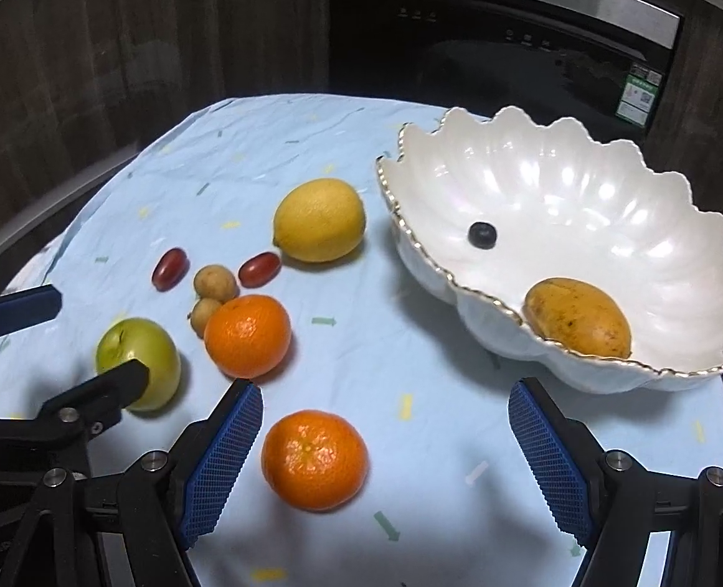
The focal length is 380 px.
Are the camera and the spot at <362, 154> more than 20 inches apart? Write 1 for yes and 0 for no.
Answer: 0
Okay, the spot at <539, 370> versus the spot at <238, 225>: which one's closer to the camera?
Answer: the spot at <539, 370>
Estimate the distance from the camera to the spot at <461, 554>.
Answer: 5.4 inches
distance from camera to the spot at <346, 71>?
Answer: 25.9 inches
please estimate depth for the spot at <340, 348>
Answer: 8.5 inches
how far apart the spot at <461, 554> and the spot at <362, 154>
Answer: 13.4 inches
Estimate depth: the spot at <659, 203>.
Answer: 10.1 inches
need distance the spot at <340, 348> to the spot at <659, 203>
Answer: 11.7 inches
